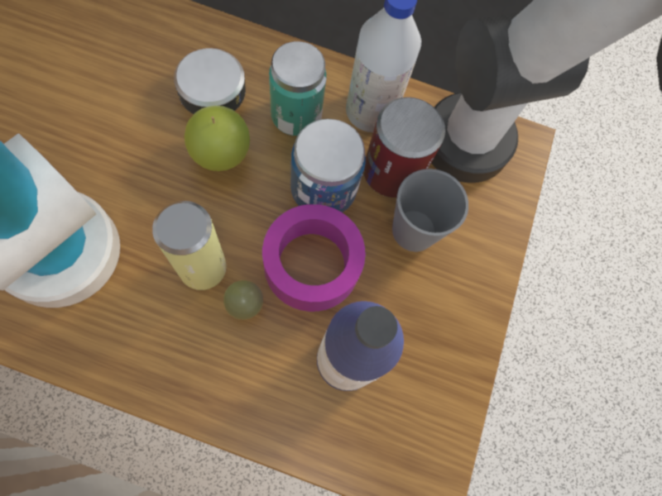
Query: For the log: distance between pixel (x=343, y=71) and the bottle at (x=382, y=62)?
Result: approx. 16.3 cm
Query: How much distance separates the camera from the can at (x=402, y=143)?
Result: approx. 55.3 cm
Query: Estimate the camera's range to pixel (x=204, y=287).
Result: approx. 58.3 cm
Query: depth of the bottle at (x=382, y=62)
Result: approx. 55.4 cm
